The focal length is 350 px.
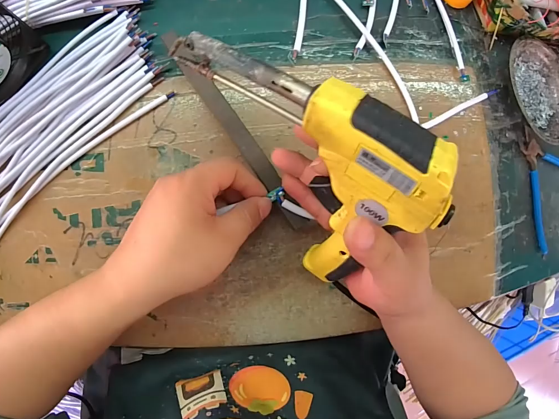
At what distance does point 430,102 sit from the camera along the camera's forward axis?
321 mm

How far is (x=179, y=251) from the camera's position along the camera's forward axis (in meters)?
0.209

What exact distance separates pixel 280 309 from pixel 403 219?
0.563 ft

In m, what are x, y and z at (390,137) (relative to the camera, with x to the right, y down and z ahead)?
(0.051, -0.031, 0.148)

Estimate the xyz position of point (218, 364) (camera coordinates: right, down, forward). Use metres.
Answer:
(-0.049, 0.138, 0.280)

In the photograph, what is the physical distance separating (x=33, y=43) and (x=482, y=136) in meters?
0.501

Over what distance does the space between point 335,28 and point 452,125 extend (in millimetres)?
158

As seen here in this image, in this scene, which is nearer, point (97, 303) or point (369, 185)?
point (369, 185)

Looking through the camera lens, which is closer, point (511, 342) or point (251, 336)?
point (251, 336)

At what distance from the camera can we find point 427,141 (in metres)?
0.152

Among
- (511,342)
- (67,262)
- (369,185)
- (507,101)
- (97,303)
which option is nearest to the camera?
(369,185)

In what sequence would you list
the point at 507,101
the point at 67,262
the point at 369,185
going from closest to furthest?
the point at 369,185, the point at 67,262, the point at 507,101

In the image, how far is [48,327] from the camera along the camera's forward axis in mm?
192

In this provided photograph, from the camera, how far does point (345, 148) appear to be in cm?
16.6

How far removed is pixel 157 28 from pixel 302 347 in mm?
340

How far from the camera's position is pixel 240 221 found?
0.780 feet

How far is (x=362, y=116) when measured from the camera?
0.500 feet

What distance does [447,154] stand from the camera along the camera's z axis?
0.493ft

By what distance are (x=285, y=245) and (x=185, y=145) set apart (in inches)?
5.06

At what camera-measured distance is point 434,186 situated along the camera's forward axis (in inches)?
5.93

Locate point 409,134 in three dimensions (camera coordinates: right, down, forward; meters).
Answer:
(0.062, -0.033, 0.150)

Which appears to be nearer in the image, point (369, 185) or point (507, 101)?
point (369, 185)

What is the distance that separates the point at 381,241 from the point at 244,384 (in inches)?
6.58
